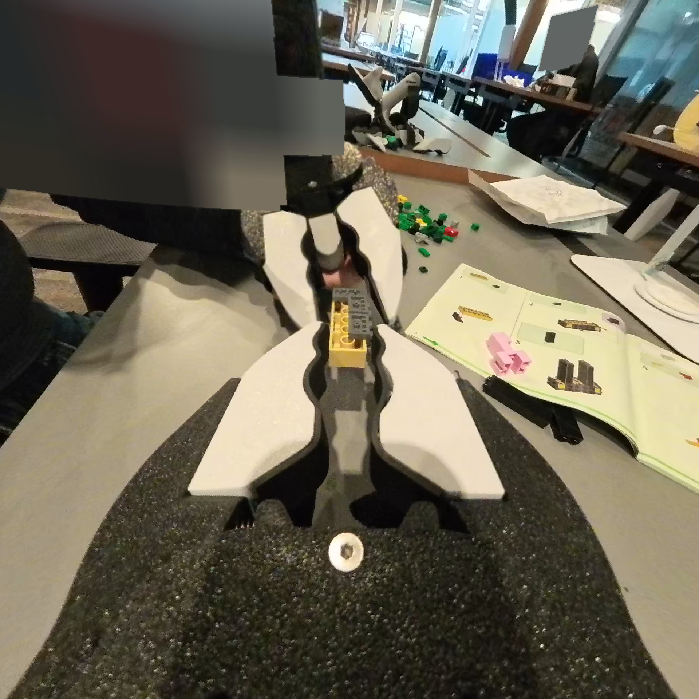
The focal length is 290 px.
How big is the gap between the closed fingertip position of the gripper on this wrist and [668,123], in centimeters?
563.4

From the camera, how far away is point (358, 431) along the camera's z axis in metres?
0.191

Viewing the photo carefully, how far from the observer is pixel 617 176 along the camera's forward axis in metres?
3.754

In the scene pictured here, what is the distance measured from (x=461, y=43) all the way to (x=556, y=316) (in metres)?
6.950

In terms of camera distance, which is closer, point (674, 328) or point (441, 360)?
point (441, 360)

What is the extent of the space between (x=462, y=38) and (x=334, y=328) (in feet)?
23.452

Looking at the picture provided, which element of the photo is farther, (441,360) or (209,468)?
(441,360)

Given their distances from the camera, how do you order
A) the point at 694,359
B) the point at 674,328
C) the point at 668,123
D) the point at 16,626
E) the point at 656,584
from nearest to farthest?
the point at 16,626, the point at 656,584, the point at 694,359, the point at 674,328, the point at 668,123

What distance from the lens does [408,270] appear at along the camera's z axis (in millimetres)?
344

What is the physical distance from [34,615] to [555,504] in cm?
18.7

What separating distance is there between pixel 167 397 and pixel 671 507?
33.0cm

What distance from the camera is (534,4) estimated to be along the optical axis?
3.457 metres

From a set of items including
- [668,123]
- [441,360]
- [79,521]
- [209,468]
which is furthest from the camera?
[668,123]

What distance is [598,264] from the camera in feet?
1.438

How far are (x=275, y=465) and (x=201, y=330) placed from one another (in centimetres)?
19.3

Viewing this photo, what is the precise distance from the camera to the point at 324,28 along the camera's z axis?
357.8 cm

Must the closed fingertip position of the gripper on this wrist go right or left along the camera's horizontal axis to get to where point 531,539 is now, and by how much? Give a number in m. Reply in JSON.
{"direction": "right", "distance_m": 0.034}

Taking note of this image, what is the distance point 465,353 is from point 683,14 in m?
6.070

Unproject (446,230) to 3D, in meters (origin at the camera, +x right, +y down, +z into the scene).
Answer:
(0.142, -0.172, 0.426)

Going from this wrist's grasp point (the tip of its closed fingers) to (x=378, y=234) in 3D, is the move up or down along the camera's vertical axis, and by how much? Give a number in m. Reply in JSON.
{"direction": "up", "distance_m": 0.055}

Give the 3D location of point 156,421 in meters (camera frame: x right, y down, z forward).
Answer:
(-0.115, 0.042, 0.174)

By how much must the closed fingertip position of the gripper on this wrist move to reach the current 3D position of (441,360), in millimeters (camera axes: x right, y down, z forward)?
(78, 19, 106)

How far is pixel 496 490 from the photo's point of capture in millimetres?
63

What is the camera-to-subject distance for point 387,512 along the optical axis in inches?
6.30

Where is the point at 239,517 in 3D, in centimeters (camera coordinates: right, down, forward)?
(-2.3, 3.5, 6.1)

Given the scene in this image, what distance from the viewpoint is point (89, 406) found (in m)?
0.173

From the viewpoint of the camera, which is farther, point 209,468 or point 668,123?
point 668,123
